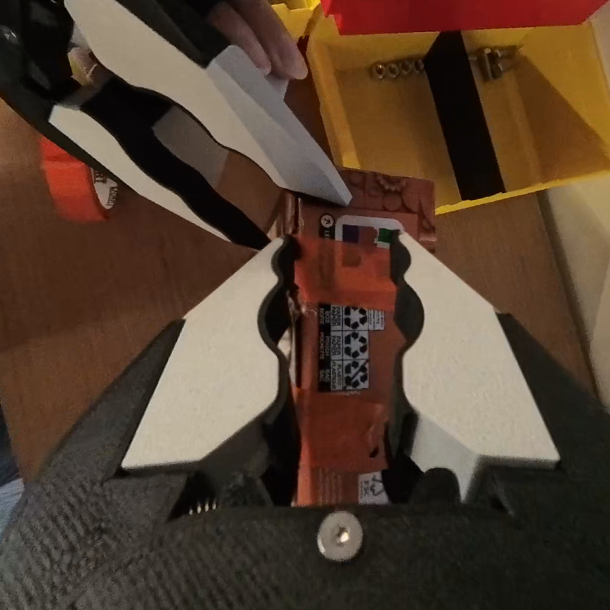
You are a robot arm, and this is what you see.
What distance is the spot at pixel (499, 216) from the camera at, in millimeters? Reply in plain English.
Relative to the camera, the spot at pixel (499, 216) sits at a depth of 446 millimetres.
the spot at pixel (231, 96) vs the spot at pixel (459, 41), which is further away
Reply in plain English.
Of the two, the spot at pixel (231, 96) and the spot at pixel (459, 41), the farther is the spot at pixel (459, 41).
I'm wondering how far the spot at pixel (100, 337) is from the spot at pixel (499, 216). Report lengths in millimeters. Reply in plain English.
The real-world distance between the spot at pixel (499, 216) and the spot at pixel (100, 337) is approximately 456 millimetres.
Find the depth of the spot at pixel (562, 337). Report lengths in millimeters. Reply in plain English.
From the viewpoint of this photo, the spot at pixel (562, 337) is 461 millimetres away.
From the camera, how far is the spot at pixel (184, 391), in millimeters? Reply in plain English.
The z-distance from the camera to the spot at pixel (184, 391) is 80 millimetres.
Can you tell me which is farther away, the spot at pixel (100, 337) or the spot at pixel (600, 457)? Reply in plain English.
Between the spot at pixel (100, 337) and the spot at pixel (600, 457), the object deeper in the scene is the spot at pixel (100, 337).
